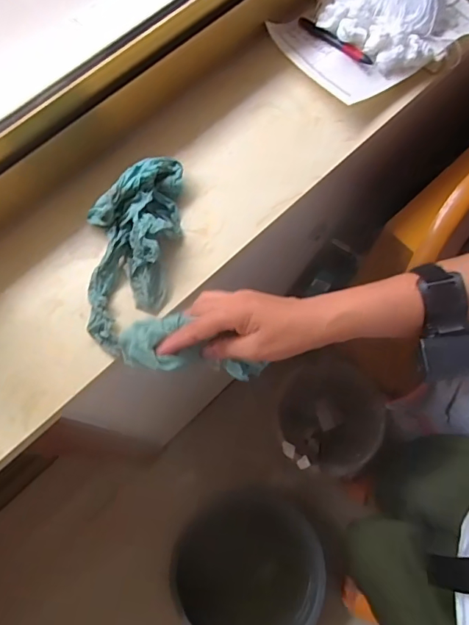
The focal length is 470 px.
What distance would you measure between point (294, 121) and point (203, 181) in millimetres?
153

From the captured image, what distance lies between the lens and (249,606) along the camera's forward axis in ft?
4.010

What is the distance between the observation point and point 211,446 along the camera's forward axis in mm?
1393

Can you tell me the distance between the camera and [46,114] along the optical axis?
1.735 feet

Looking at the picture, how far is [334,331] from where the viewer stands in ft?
1.358

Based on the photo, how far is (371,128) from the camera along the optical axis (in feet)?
2.072

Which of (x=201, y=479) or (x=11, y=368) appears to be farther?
(x=201, y=479)

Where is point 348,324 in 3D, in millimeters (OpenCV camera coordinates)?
(100, 11, 412)

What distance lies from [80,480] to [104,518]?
13.6 cm

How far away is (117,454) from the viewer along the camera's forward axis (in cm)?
134.6

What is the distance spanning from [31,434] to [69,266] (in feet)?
0.634

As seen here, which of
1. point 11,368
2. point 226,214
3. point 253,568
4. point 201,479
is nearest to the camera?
point 11,368

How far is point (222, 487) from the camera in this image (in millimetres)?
1387

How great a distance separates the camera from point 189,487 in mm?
1379

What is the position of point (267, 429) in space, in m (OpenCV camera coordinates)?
(0.098, 0.348, 1.399)

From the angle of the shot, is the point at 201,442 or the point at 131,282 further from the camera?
the point at 201,442

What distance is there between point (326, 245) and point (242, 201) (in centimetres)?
43.8

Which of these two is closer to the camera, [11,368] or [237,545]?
[11,368]

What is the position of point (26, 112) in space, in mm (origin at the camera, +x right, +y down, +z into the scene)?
(-225, -217, 509)

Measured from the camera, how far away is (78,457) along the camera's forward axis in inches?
52.43

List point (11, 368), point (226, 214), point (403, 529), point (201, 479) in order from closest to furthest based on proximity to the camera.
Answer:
1. point (11, 368)
2. point (226, 214)
3. point (403, 529)
4. point (201, 479)

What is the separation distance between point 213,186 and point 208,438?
37.89 inches

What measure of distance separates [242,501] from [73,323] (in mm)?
959
